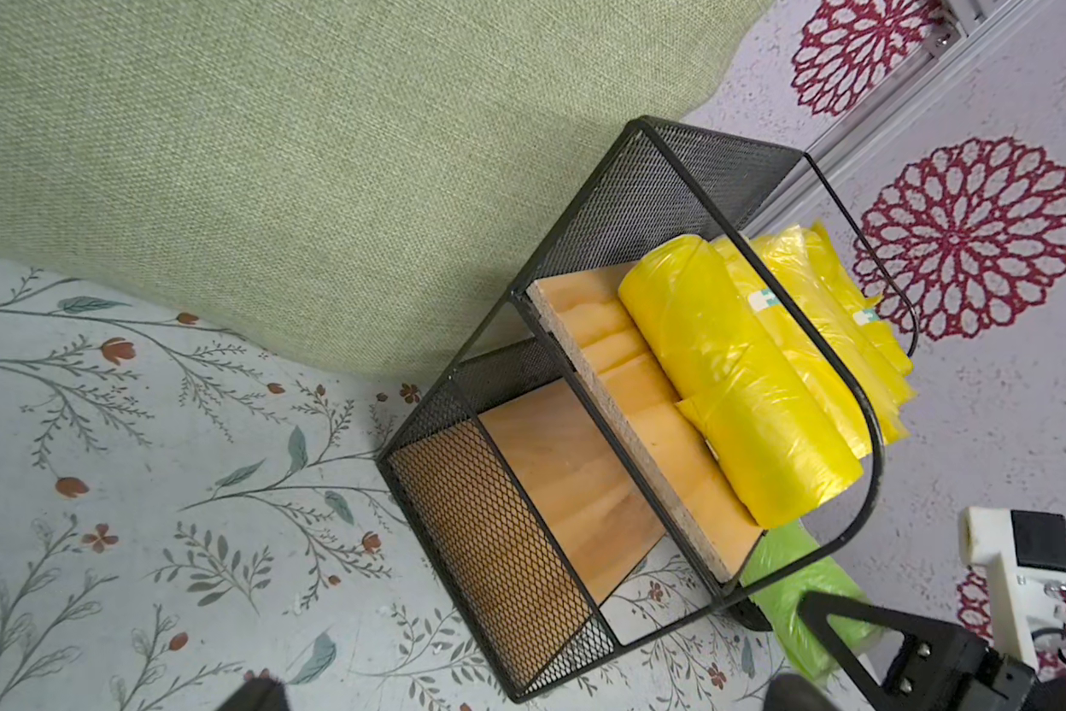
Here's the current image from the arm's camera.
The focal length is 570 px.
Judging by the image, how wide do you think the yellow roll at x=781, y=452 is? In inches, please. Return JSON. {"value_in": 2.0}
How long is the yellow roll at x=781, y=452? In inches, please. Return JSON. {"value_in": 5.2}
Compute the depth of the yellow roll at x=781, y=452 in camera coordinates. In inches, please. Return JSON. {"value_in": 9.9}
